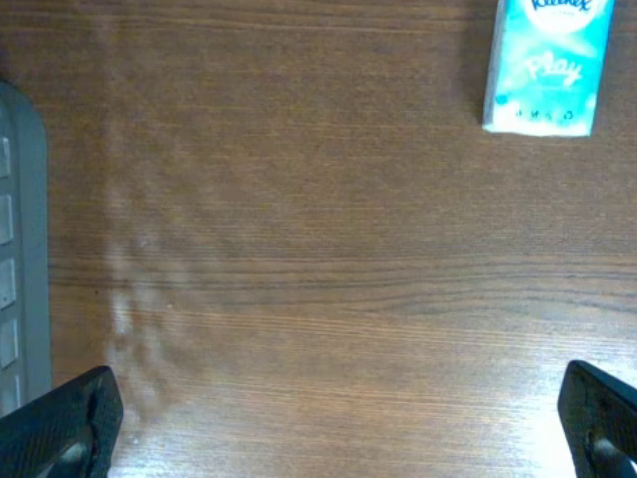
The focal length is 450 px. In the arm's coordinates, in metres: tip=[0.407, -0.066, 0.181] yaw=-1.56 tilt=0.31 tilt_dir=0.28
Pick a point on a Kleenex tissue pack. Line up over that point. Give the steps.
Kleenex tissue pack: pixel (555, 13)
Where the gripper would land: (368, 235)
Gap right in the image ≈ 0.093 m
Gap up in the image ≈ 0.121 m
Image right, in the arm's axes = (cos(yaw), sin(yaw)) = (cos(-1.56), sin(-1.56)) = (0.011, -1.000)
Image up, in the arm's axes = (-sin(yaw), cos(yaw)) = (1.000, 0.011)
Move = gap right × image right + gap up × image up = 0.093 × (0.011, -1.000) + 0.121 × (1.000, 0.011) = (0.122, -0.092) m
Goal = tip + move = (0.407, -0.066) + (0.122, -0.092) = (0.529, -0.158) m
Distance to move = √(0.122² + (-0.092)²) = 0.153 m
Lined up already (within 0.02 m)? 0.153 ≥ 0.02, so no
